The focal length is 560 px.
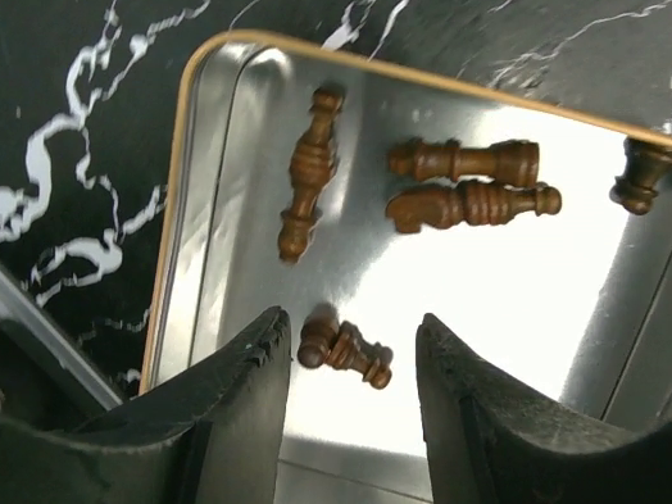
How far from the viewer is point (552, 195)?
0.196 m

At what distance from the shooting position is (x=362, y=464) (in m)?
0.257

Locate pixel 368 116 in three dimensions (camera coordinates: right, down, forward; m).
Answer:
(0.013, -0.052, 0.213)

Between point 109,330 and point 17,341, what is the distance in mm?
52

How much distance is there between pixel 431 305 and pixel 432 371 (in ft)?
0.415

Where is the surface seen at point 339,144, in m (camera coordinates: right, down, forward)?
(0.002, -0.042, 0.219)

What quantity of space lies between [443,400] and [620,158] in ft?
0.497

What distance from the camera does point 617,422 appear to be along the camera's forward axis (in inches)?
8.88

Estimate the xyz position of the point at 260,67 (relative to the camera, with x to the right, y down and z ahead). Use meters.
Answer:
(-0.028, -0.070, 0.212)

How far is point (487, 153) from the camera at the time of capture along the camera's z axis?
0.197 meters

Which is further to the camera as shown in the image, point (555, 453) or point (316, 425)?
point (316, 425)

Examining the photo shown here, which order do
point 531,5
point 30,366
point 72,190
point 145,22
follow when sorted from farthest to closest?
point 30,366
point 72,190
point 145,22
point 531,5

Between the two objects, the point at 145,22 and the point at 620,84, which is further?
the point at 145,22

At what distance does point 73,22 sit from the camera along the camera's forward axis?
0.225 m

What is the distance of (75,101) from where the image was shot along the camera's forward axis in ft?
0.766

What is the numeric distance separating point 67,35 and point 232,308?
129mm

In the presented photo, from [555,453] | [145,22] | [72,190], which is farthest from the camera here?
[72,190]

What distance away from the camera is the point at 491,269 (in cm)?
22.4

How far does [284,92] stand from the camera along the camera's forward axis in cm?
21.4

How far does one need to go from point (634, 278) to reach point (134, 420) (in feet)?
0.663

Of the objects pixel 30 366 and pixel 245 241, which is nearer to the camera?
pixel 245 241

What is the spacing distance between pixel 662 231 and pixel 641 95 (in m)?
0.052

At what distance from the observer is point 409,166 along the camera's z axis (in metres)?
0.202
